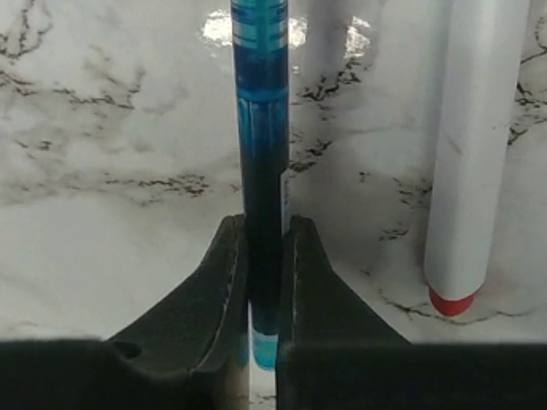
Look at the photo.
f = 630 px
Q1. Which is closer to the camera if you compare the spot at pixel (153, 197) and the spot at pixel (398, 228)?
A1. The spot at pixel (398, 228)

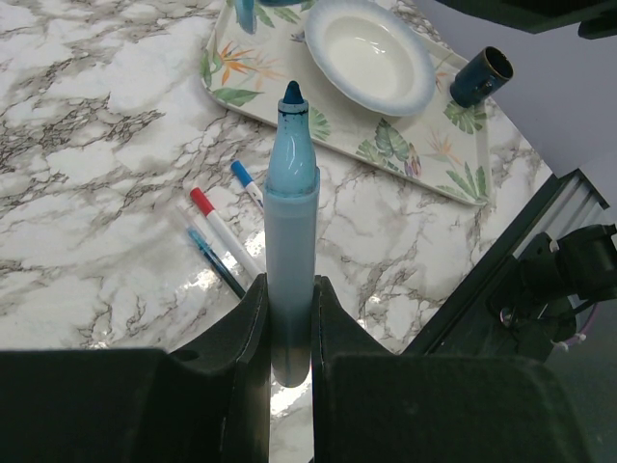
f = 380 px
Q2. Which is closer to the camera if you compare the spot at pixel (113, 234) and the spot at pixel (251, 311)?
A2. The spot at pixel (251, 311)

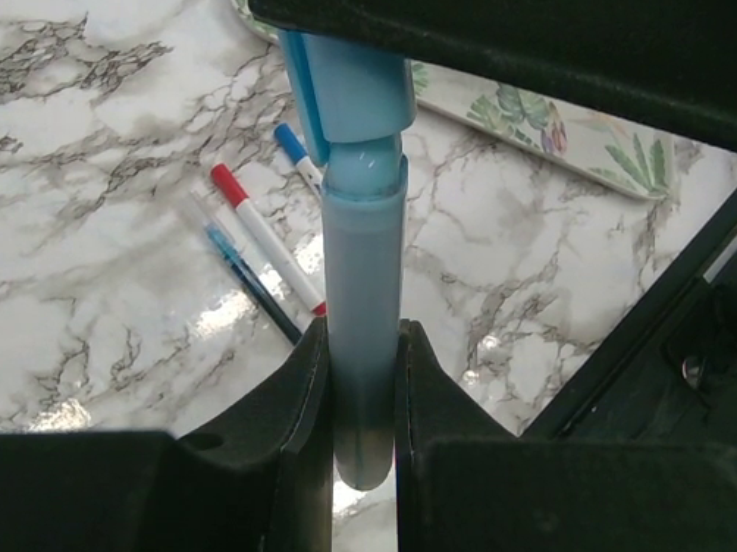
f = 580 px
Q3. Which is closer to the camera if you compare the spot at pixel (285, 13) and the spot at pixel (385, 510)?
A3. The spot at pixel (285, 13)

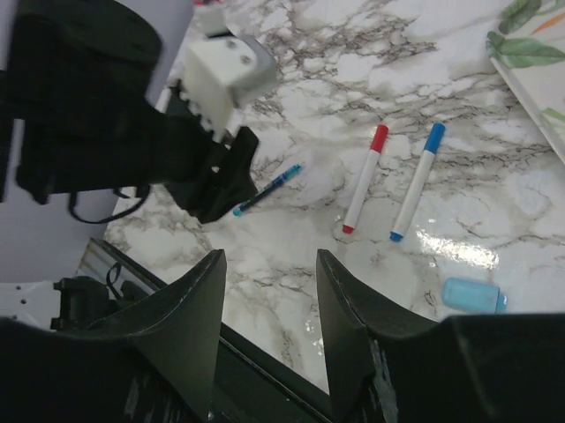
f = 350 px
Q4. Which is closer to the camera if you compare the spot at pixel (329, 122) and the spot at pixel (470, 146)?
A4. The spot at pixel (470, 146)

